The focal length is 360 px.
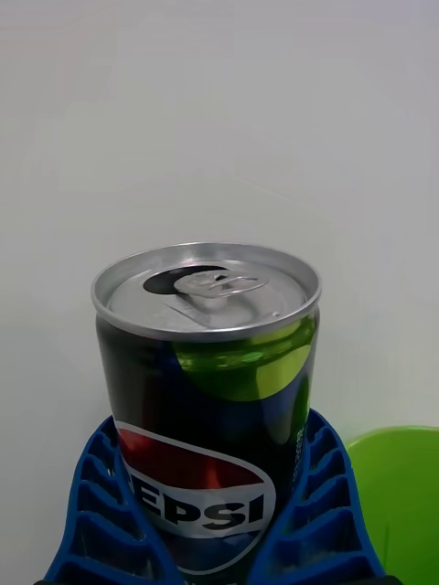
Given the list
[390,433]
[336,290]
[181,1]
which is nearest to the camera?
[181,1]

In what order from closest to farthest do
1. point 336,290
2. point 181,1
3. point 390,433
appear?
point 181,1, point 336,290, point 390,433

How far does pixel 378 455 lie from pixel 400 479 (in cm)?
3.1

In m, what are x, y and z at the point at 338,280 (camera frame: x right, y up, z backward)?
(0.084, 0.010, -0.249)

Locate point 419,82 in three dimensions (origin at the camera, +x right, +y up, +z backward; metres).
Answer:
(0.136, 0.144, -0.241)

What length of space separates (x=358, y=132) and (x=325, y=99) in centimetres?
3.0

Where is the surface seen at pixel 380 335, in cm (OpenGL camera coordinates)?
(13.1, -3.4, -29.0)

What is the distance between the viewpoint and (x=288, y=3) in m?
0.21

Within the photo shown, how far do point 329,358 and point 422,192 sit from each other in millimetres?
144

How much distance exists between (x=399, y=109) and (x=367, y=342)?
0.17 metres

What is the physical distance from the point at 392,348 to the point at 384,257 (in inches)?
3.36

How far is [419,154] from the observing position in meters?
0.26

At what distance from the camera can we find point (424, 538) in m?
0.30

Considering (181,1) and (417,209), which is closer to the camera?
(181,1)

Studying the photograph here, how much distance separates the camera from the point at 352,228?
244 mm

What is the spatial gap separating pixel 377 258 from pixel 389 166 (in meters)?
0.06

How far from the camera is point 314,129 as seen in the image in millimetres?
222

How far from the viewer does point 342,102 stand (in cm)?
22.4

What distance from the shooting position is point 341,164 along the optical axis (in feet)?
0.76

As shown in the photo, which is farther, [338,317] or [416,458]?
[416,458]

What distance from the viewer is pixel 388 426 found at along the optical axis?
318 millimetres

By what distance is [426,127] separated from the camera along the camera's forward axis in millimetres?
256

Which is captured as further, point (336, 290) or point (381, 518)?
point (381, 518)
